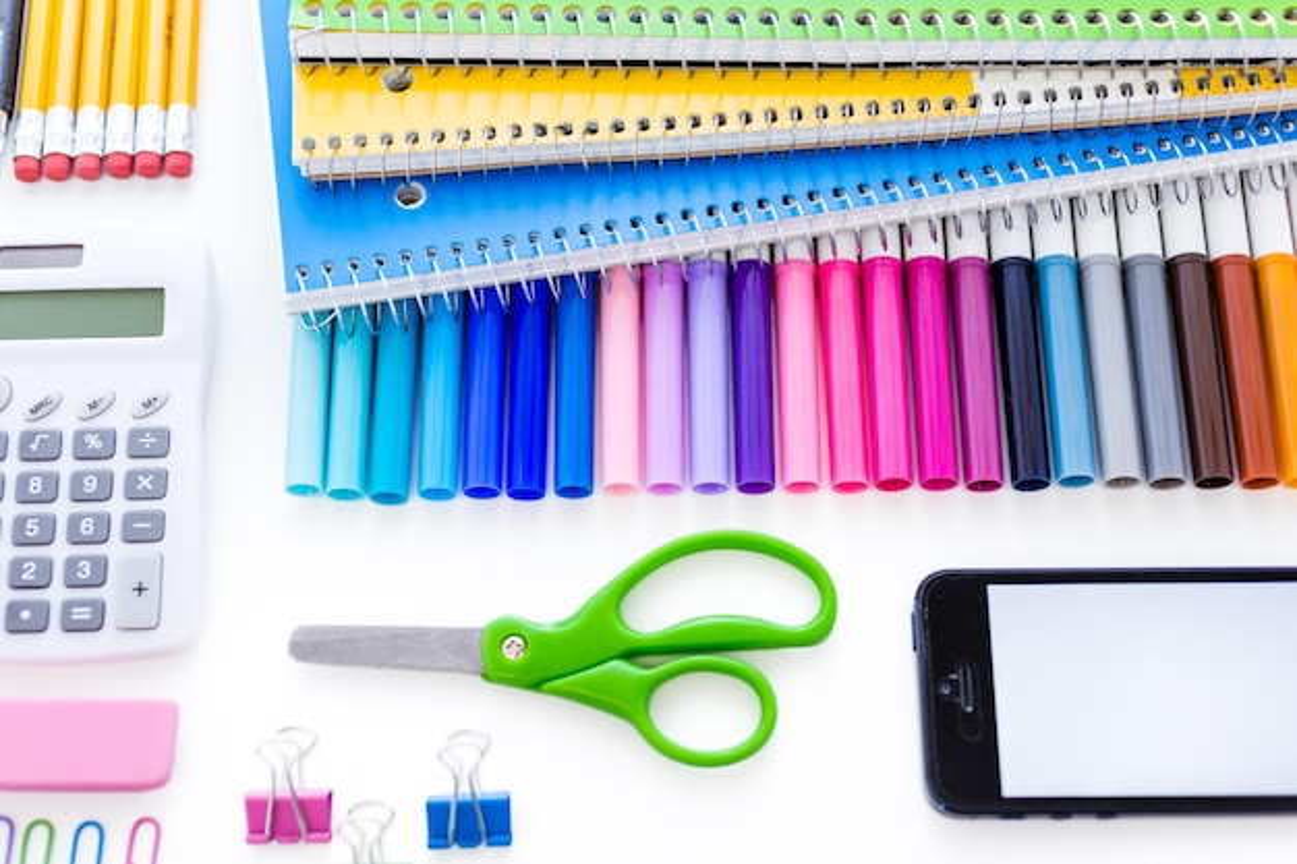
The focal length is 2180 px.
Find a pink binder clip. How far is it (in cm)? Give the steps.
Location: (289, 794)
Edges: (284, 730), (291, 842)
Apparent span = √((291 − 284)² + (842 − 730)²) = 112 px
Physical span ≈ 2.6 cm
Depth = focal length × physical span ÷ apparent span = 2180 × 2.6 ÷ 112 = 50.6 cm
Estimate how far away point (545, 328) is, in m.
0.550
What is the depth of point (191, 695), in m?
0.528
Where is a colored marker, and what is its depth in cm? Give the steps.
Location: (1244, 340)
Edges: (1219, 179), (1260, 485)
Apparent span = √((1260 − 1219)² + (485 − 179)²) = 309 px
Physical span ≈ 7.7 cm
Depth = focal length × physical span ÷ apparent span = 2180 × 7.7 ÷ 309 = 54.3 cm
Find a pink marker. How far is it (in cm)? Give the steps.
Location: (931, 355)
Edges: (923, 220), (939, 490)
Apparent span = √((939 − 923)² + (490 − 220)²) = 270 px
Physical span ≈ 6.7 cm
Depth = focal length × physical span ÷ apparent span = 2180 × 6.7 ÷ 270 = 54.1 cm
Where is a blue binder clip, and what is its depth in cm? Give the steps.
Location: (467, 800)
Edges: (465, 732), (469, 848)
Apparent span = √((469 − 465)² + (848 − 732)²) = 116 px
Physical span ≈ 2.7 cm
Depth = focal length × physical span ÷ apparent span = 2180 × 2.7 ÷ 116 = 50.7 cm
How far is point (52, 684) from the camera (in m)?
0.528
